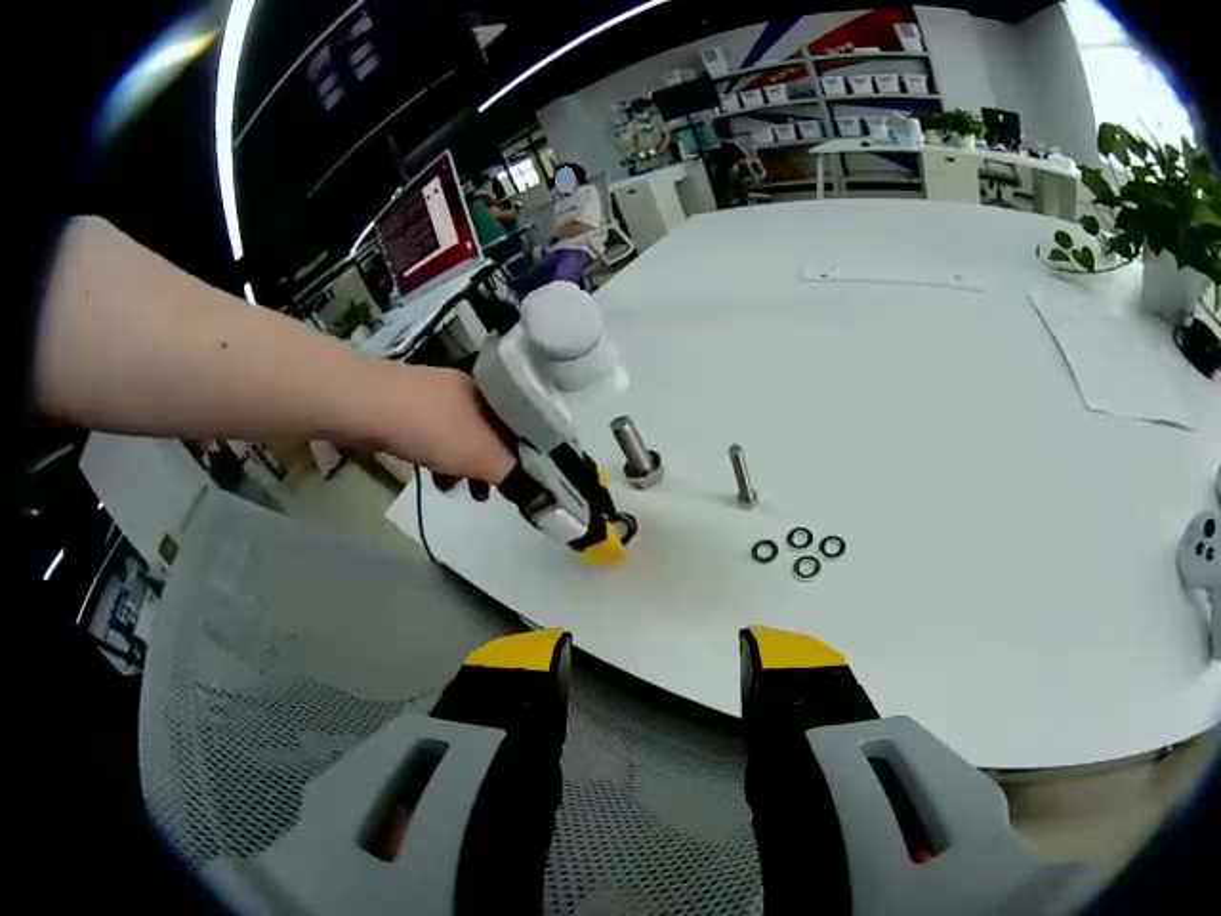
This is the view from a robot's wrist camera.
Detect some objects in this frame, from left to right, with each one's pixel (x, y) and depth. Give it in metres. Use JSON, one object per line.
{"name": "computer monitor", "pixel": [426, 233], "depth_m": 0.657}
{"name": "large metal bolt", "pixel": [643, 468], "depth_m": 0.353}
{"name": "small metal bolt", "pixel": [746, 497], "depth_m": 0.301}
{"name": "metal washer ring", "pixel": [764, 552], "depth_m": 0.273}
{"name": "metal washer ring", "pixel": [806, 567], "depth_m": 0.251}

